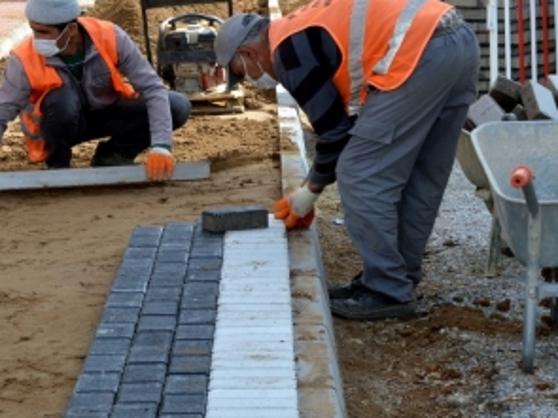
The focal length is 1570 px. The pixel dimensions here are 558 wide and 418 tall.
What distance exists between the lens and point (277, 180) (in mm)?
8619

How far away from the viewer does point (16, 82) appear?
25.0ft

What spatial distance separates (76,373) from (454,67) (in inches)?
78.2

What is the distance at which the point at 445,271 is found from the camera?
7.28 meters

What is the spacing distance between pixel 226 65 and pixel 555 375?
1.76 meters

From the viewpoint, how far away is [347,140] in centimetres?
636

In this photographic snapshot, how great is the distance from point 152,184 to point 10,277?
1.85 meters

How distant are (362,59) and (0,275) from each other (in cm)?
183

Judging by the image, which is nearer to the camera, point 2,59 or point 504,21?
point 504,21

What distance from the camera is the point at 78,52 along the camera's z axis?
7.89m

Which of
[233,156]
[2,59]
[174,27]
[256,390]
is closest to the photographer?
[256,390]

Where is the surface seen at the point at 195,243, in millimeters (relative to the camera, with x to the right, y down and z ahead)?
(-353, 145, 6680)

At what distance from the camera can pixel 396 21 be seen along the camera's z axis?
6.13m

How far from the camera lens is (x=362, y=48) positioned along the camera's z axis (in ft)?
20.1

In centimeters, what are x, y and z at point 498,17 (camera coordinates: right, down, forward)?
(161, -141, 1170)

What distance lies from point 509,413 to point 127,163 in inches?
149

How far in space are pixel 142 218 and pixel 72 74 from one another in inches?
34.6

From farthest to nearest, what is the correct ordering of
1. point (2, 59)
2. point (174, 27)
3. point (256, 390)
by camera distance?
1. point (2, 59)
2. point (174, 27)
3. point (256, 390)

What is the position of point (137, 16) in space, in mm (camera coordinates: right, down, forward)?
(-1474, -2010, 16271)

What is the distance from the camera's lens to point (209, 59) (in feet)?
35.6

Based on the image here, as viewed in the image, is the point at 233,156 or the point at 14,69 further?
the point at 233,156

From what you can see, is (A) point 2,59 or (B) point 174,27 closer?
(B) point 174,27

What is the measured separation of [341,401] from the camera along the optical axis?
488cm
